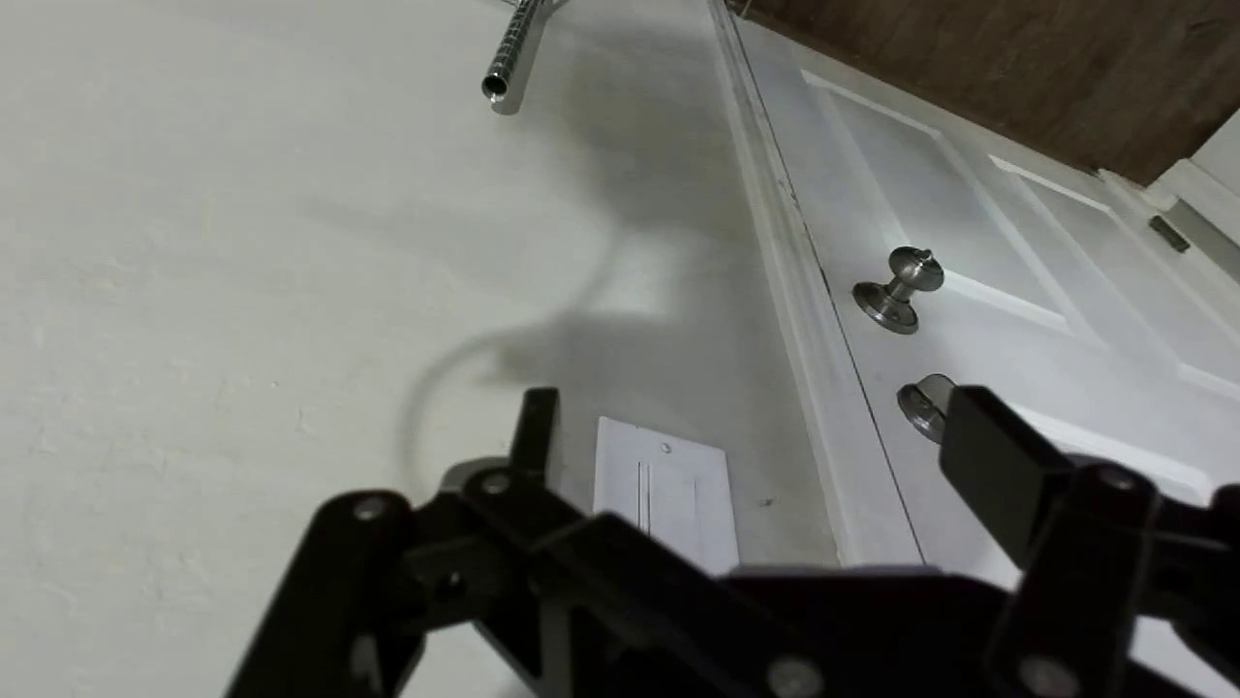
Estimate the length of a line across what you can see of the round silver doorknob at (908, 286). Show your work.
Actual size ≈ 7.5 cm
Opposite edges: (873, 319), (937, 261)
Size in pixels = √((937 - 873)² + (319 - 261)²) = 86 px
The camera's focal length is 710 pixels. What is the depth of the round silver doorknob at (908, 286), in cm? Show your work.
Distance = focal length · actual size / size in pixels = 710 · 7.5 / 86 = 61.9 cm
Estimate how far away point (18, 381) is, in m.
0.298
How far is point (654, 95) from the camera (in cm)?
84.7
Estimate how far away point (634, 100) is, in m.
0.805
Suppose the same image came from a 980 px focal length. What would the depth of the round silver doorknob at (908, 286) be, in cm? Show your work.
Distance = focal length · actual size / size in pixels = 980 · 7.5 / 86 = 85.5 cm
